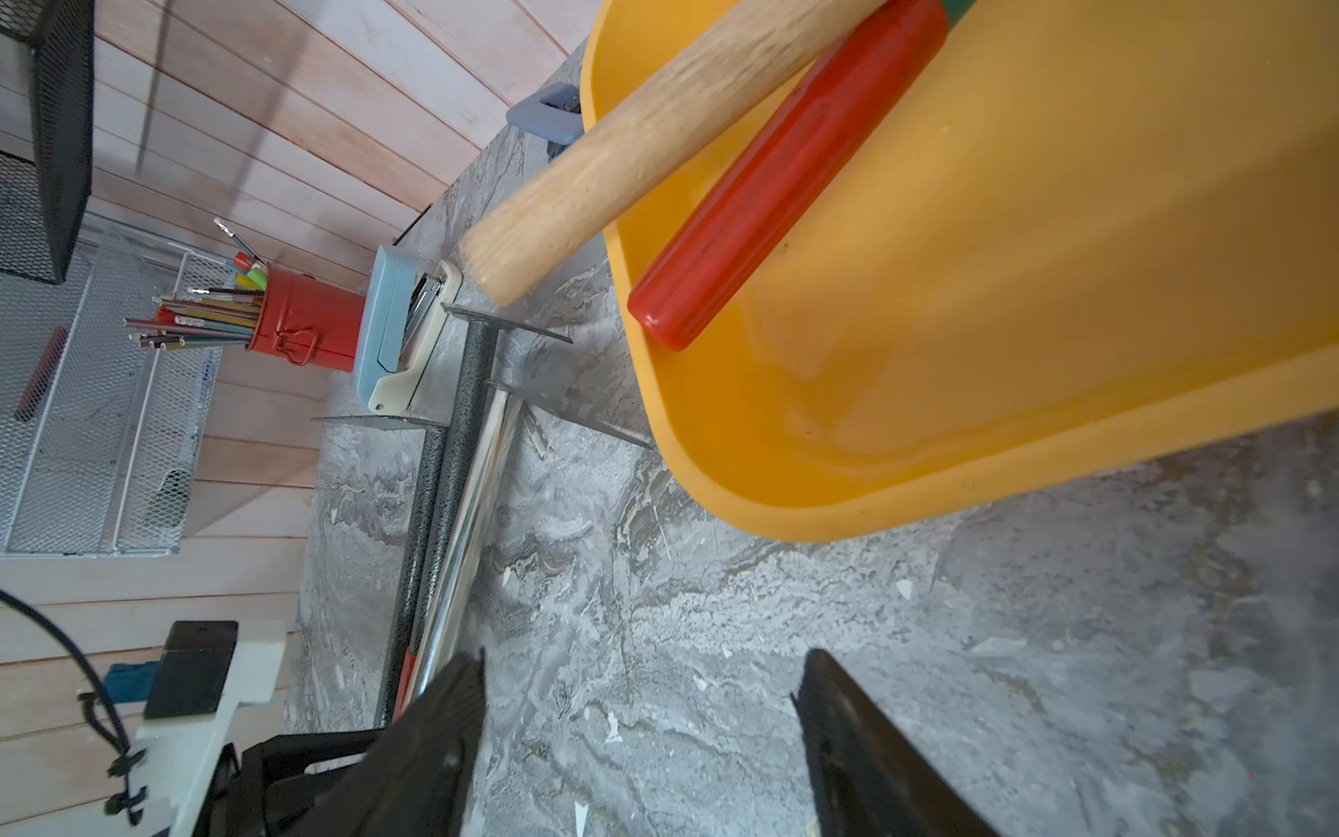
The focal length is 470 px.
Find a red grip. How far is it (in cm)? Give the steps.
Position in the image: (844, 97)
Endpoints: (756, 135), (821, 190)
Apparent span = √((821 - 756)² + (190 - 135)²) = 85 px
Physical span ≈ 2.4 cm
Depth = focal length · physical span / apparent span = 470 · 2.4 / 85 = 13.3 cm
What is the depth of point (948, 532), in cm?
15.4
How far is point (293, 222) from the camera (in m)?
0.598
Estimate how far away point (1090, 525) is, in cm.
13.2
